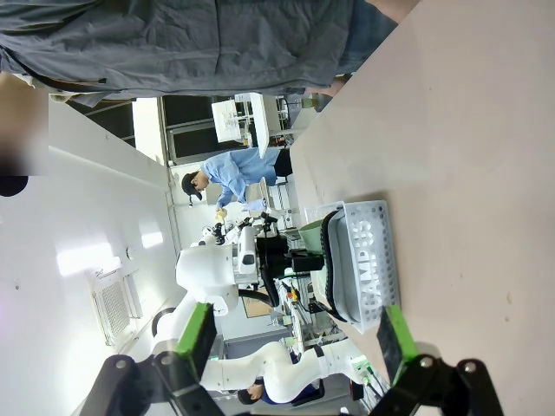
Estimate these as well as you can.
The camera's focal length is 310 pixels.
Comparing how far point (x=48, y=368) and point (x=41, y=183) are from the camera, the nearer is point (x=48, y=368).
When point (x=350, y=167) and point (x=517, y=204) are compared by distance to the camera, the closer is point (x=517, y=204).
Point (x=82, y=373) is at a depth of 1.820 meters.
